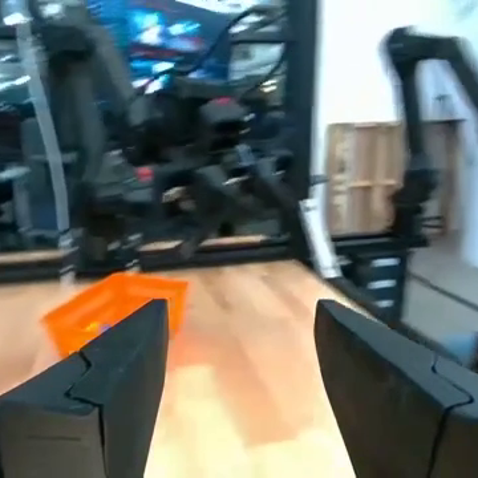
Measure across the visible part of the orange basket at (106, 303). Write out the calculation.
Physical size ≈ 16.8 cm
Opposite edges: (44, 323), (184, 296)
Size in pixels = √((184 − 44)² + (323 − 296)²) = 143 px
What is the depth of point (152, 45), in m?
1.278
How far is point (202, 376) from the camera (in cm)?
45.2
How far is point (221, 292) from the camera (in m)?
0.675
